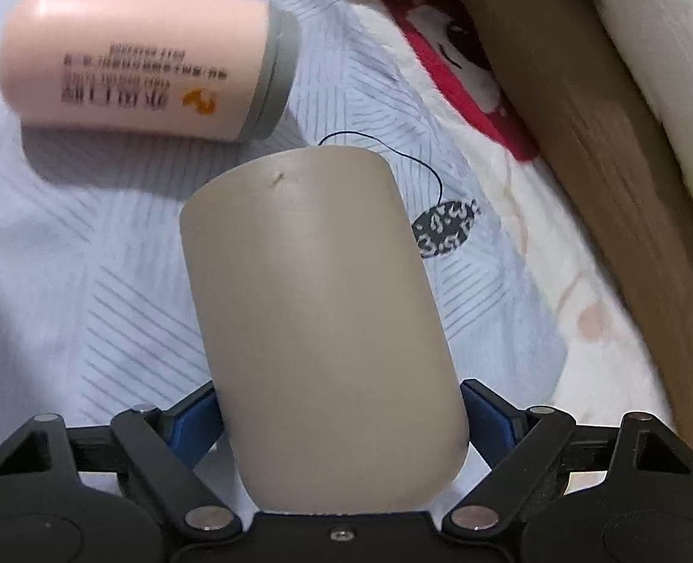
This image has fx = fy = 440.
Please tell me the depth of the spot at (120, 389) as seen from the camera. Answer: approx. 15.0 centimeters
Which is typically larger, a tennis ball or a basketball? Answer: A basketball.
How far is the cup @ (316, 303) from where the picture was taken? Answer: approx. 10.4 centimeters
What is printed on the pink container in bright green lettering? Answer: The lettering is dark, not bright green.
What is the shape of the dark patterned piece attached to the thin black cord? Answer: The dark patterned piece is oval.
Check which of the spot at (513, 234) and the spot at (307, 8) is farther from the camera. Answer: the spot at (513, 234)
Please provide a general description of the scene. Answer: A black gripper with blue inner pads is positioned around a plain beige object with a rounded end. A pink container with a grey cap lies nearby on a pale blue, line-patterned fabric. A cream fabric with a red design and a brown surface are visible towards the right.
